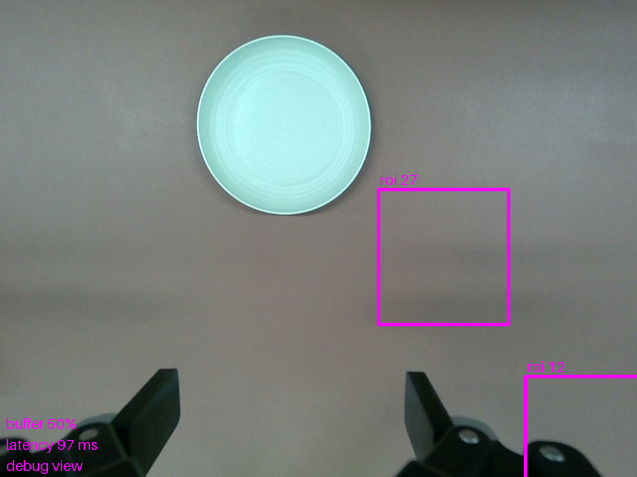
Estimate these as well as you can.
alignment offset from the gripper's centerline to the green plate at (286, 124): 3.2 centimeters left, 17.2 centimeters up.
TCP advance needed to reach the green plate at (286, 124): 37.5 centimeters.
